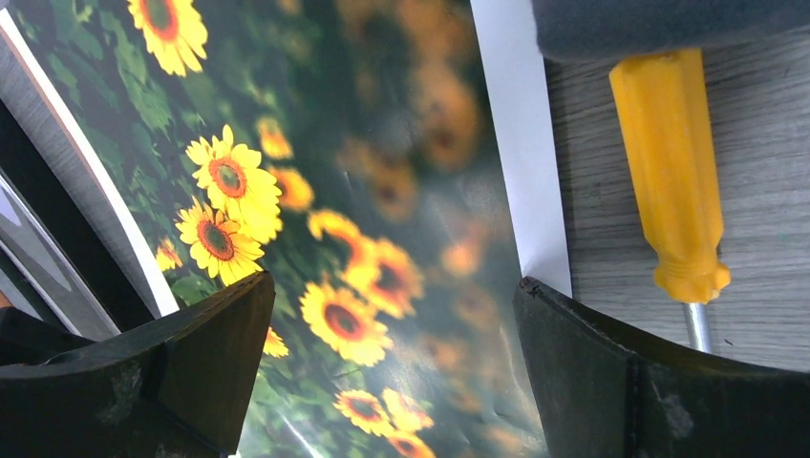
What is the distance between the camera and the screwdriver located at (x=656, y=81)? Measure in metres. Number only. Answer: 0.088
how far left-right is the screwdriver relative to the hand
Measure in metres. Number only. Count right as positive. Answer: 0.058
